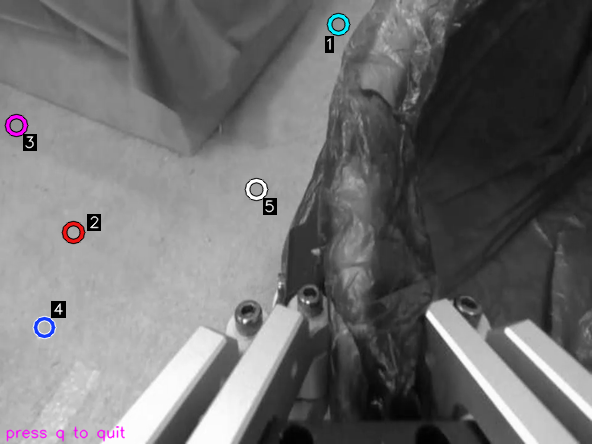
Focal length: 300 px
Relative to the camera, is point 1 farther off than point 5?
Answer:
Yes
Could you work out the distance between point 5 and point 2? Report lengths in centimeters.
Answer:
34.0
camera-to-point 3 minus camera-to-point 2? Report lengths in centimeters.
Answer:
19.1
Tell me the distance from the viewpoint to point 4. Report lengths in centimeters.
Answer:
45.2
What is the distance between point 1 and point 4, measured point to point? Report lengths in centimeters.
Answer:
83.2
